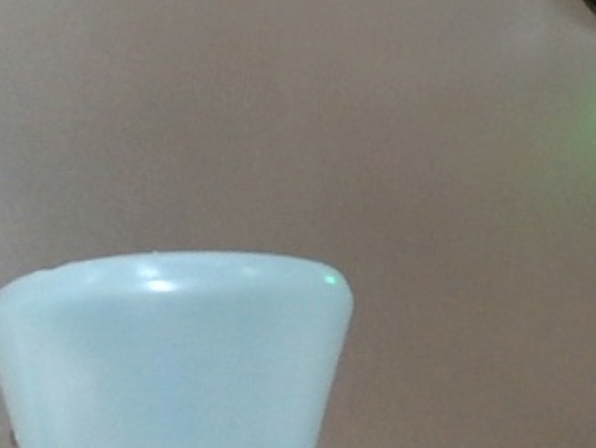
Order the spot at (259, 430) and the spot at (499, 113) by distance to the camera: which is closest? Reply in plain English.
The spot at (259, 430).
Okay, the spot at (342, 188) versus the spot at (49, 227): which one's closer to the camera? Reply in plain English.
The spot at (49, 227).
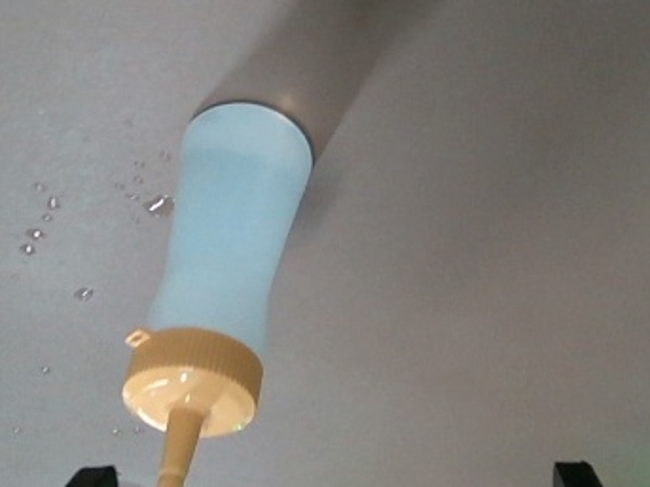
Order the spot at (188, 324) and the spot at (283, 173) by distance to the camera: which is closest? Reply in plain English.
The spot at (188, 324).
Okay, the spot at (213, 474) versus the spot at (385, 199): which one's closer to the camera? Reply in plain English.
The spot at (385, 199).
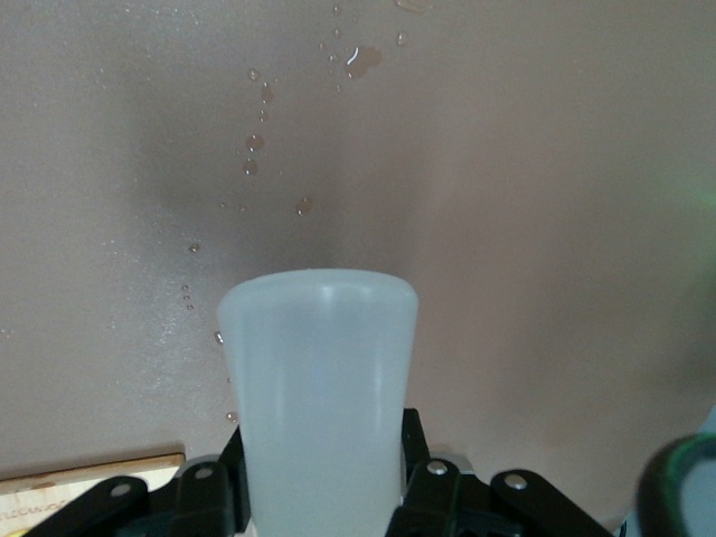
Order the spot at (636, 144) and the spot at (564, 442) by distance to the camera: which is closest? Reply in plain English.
The spot at (636, 144).
